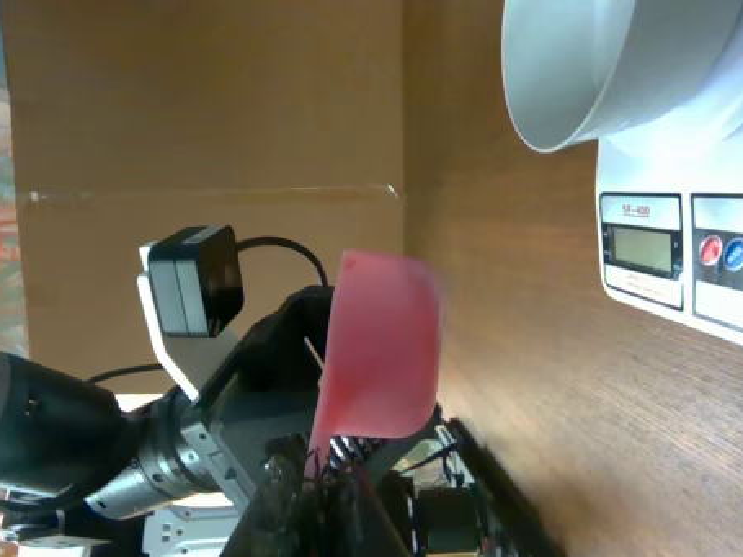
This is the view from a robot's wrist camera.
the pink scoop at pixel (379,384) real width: 2.3 centimeters
